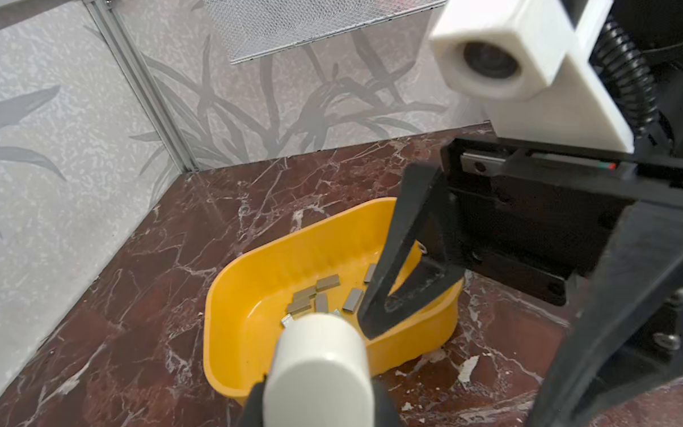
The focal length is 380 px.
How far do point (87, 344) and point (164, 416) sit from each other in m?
0.188

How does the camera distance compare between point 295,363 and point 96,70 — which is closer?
point 295,363

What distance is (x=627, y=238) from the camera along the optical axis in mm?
125

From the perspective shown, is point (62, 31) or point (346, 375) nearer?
point (346, 375)

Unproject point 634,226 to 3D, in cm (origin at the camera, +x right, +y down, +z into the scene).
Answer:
(9.2, 0.3, 12.6)

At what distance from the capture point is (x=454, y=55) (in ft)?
0.406

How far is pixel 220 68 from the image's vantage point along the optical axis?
0.726m

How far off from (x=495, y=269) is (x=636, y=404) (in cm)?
19.3

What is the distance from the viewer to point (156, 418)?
1.283 ft

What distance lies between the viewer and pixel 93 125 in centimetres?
66.5

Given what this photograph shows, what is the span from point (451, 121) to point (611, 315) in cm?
64.6

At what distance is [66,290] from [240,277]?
36.4 cm

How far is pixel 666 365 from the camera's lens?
142mm

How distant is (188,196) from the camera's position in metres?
0.718

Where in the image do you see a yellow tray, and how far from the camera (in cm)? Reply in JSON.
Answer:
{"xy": [252, 273], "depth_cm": 44.5}

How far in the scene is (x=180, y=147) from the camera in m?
0.836

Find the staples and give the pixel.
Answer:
(322, 304)

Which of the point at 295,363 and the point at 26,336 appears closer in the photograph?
the point at 295,363

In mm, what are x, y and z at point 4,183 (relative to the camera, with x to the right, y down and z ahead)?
(-486, -41, 524)
